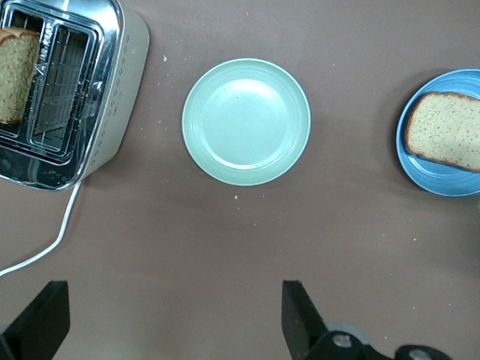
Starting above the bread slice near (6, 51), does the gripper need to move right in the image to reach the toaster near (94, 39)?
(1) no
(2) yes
(2) yes
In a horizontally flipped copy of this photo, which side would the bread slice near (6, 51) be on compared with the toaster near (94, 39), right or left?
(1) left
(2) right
(2) right
